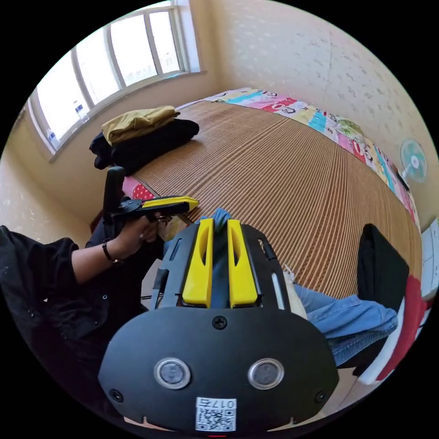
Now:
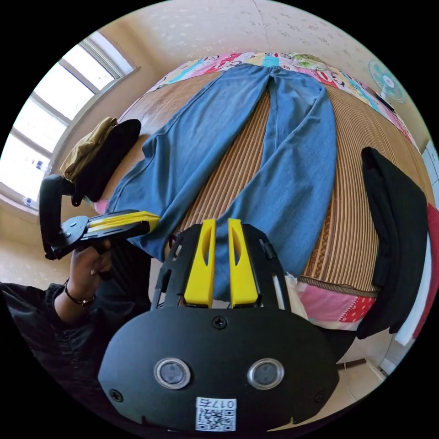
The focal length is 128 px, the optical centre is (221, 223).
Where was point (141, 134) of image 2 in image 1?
[193, 138]
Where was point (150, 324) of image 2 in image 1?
on the gripper
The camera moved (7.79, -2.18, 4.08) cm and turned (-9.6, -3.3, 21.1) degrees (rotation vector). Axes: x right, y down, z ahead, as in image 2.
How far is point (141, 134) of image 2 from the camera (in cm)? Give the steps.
In image 1: (193, 138)
Lens distortion: too large to triangulate
Depth ≈ 35.1 cm
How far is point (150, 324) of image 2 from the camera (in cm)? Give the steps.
In image 1: it moves with the camera, so can't triangulate
Depth ≈ 4.0 cm
